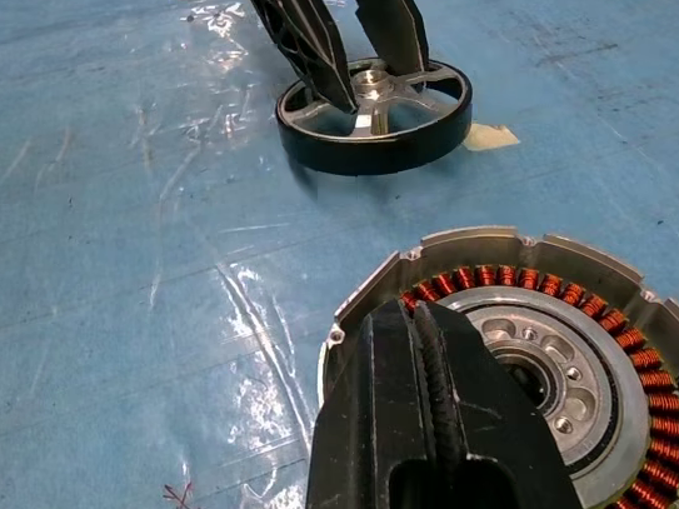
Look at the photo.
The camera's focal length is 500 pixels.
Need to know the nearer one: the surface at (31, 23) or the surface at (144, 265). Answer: the surface at (144, 265)
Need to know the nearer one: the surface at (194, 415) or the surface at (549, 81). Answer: the surface at (194, 415)
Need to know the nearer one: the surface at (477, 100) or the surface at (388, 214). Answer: the surface at (388, 214)
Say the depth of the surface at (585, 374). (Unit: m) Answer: 0.115 meters
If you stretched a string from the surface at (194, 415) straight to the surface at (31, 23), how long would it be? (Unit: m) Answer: 0.327 meters
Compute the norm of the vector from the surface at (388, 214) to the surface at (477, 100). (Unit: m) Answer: 0.093 meters
